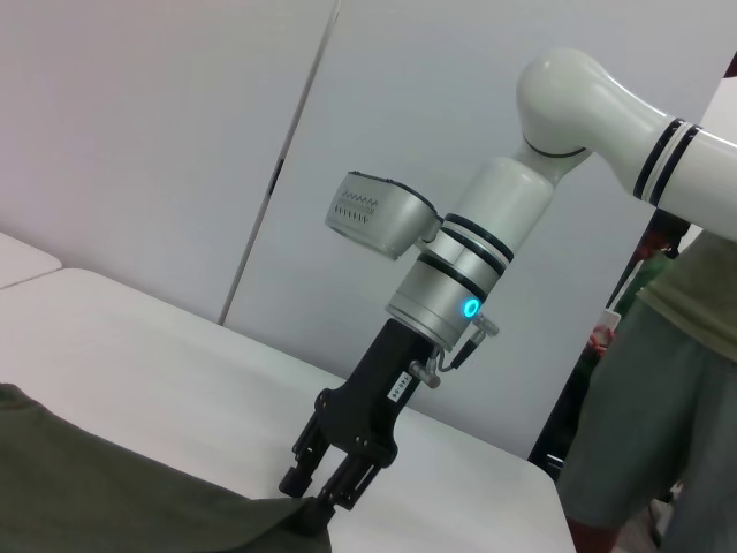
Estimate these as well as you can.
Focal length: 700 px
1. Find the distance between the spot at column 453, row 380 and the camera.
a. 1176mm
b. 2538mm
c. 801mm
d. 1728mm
c.
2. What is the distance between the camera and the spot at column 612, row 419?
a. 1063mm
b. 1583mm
a.
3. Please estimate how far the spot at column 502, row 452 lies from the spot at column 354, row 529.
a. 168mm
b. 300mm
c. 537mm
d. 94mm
b.
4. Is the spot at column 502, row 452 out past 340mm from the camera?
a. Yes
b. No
a.
